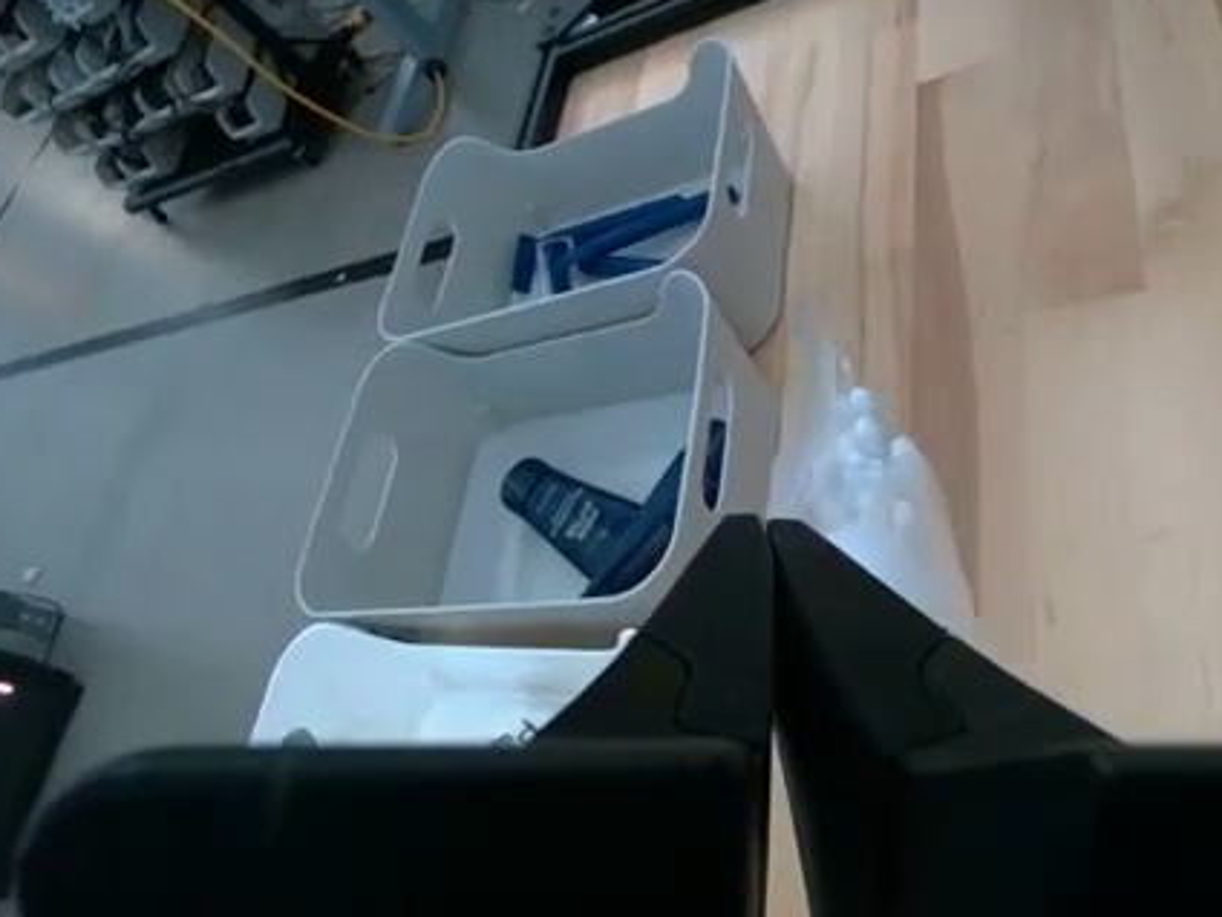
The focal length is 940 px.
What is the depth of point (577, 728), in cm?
6.1
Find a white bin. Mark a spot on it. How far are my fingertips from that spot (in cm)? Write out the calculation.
Where the fingertips would meet: at (768, 569), depth ≈ 11.0 cm
White bin: at (427, 566), depth ≈ 46.3 cm
Forward = object depth - fingertip depth = 46.3 - 11.0 = 35.3 cm
Right of the fingertips ≈ -13.6 cm
Down from the fingertips ≈ 6.0 cm
Distance = √(forward² + right² + down²) = √(35.3² + (-13.6)² + 6.0²) = 38.3 cm
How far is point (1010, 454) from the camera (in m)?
0.350
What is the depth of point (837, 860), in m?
0.074
